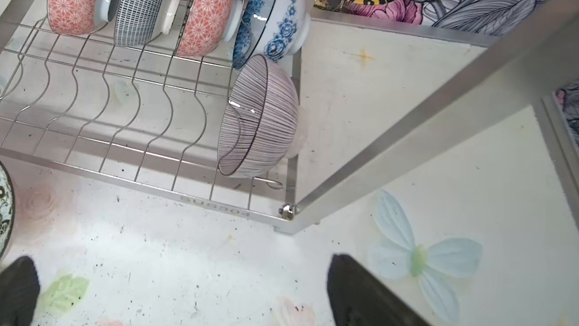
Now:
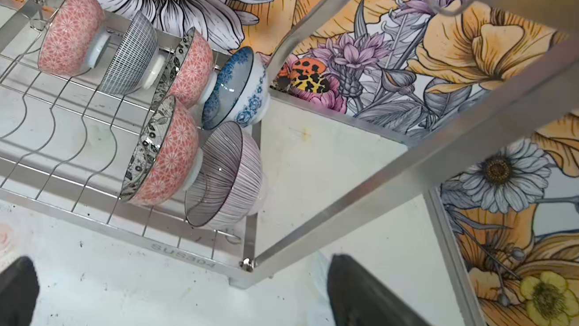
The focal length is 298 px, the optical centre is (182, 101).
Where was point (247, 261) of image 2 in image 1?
[287, 208]
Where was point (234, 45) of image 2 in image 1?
out of view
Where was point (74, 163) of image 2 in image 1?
[100, 120]
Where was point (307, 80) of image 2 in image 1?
out of view
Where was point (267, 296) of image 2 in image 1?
[319, 241]
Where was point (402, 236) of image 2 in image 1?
[500, 166]
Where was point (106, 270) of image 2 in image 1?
[145, 222]
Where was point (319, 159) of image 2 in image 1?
[383, 84]
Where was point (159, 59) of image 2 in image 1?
out of view
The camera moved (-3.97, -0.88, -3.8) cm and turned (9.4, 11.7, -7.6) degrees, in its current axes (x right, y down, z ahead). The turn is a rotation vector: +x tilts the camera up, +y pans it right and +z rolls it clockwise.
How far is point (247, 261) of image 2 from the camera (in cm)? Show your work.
Match in image 1: (287, 208)
Lens distortion: small, but non-square pixels can throw off triangulation
Estimated depth ~ 29.7 cm
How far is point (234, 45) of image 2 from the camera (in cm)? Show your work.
Match in image 1: out of view, so can't triangulate
Estimated depth ~ 52.3 cm
